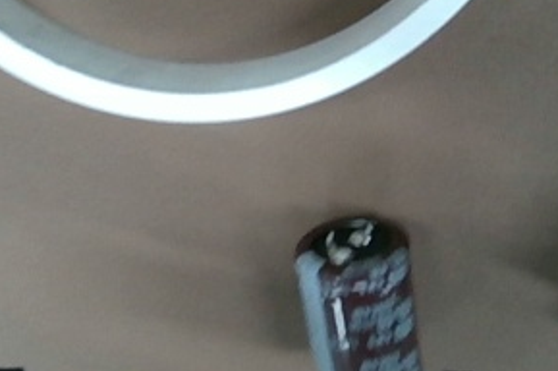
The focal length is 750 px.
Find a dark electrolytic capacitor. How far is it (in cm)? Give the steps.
Pixel: (354, 261)
Edge pixels: (308, 323), (413, 311)
Apparent size = sqrt((413 - 308)^2 + (323 - 311)^2) = 106 px
Real size ≈ 2.8 cm
Depth = focal length * real size / apparent size = 750 * 2.8 / 106 = 19.8 cm
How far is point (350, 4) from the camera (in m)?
0.19
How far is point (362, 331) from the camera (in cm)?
19.1
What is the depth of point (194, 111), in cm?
17.6
